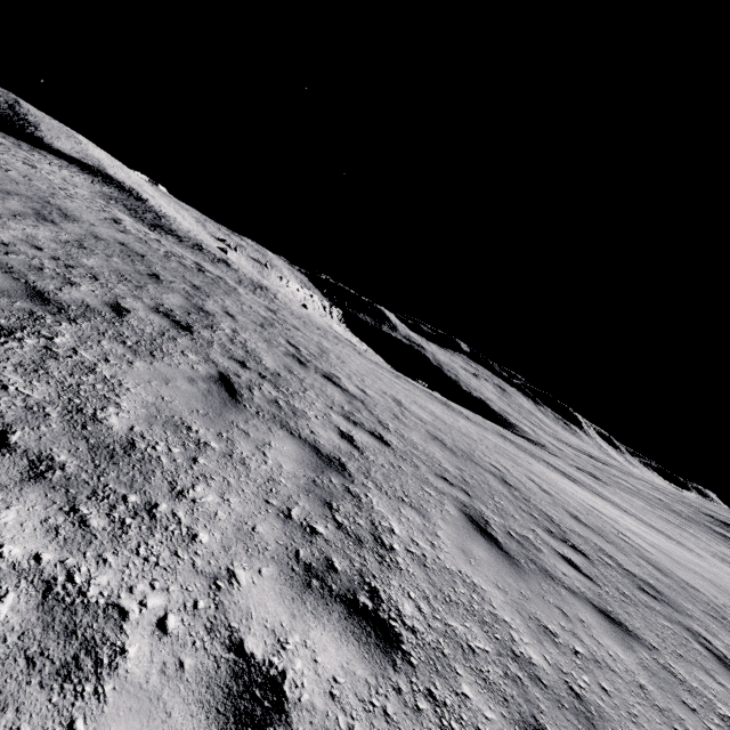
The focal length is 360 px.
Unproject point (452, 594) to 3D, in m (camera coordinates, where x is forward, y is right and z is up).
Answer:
(3.35, 0.80, -2.11)

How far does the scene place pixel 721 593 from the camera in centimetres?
1030

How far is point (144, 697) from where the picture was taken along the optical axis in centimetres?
150

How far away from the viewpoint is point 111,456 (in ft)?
8.89

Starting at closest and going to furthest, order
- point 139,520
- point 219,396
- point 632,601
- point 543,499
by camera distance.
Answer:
1. point 139,520
2. point 219,396
3. point 632,601
4. point 543,499

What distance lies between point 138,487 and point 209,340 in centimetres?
448

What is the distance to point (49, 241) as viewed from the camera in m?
7.15

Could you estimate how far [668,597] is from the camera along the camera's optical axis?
689cm

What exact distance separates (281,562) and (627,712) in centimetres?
324

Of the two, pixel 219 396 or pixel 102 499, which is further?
pixel 219 396

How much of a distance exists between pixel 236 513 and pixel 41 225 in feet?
29.4

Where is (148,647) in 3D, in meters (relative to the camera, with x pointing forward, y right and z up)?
(1.68, -0.99, -1.30)

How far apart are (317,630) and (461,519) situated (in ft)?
11.0

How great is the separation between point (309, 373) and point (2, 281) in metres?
5.22

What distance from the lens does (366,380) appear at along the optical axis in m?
12.0

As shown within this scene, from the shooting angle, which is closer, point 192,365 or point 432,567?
point 432,567

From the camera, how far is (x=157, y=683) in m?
1.57

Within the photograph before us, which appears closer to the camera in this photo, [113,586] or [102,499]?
[113,586]

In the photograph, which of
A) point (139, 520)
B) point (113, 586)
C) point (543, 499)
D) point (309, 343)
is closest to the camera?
point (113, 586)

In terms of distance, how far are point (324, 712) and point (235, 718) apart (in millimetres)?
465

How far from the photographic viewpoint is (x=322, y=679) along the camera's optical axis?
1976 millimetres

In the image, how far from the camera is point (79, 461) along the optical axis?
2516 mm

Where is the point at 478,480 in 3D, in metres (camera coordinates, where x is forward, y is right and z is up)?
(7.54, 2.35, -2.39)
